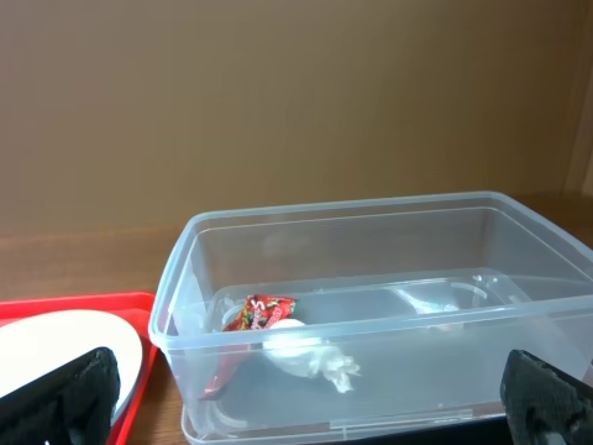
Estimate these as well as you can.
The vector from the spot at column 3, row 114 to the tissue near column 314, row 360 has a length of 54.1cm.
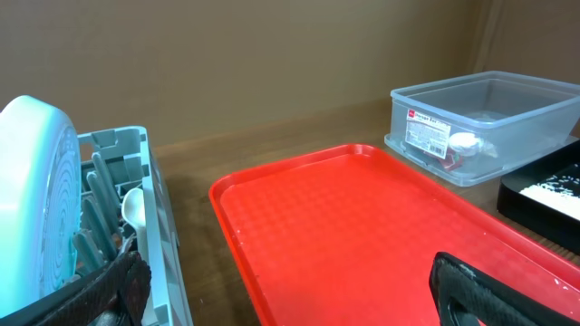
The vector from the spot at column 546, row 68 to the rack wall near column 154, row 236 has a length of 102.8cm.
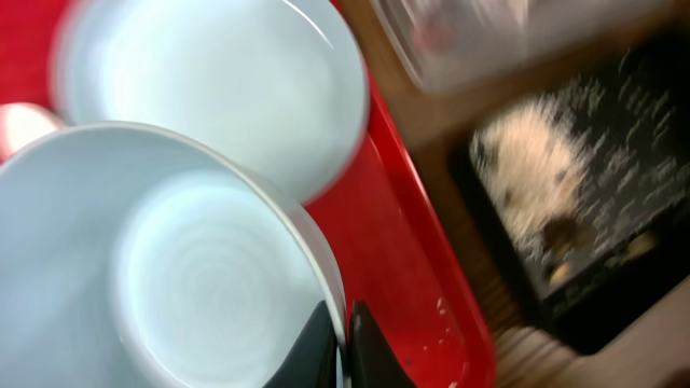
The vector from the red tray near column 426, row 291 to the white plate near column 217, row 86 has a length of 20.6cm.
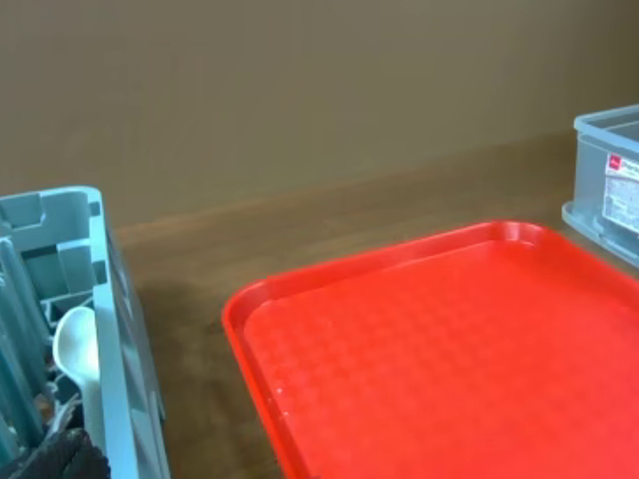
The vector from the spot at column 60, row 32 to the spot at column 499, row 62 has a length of 48.0cm.
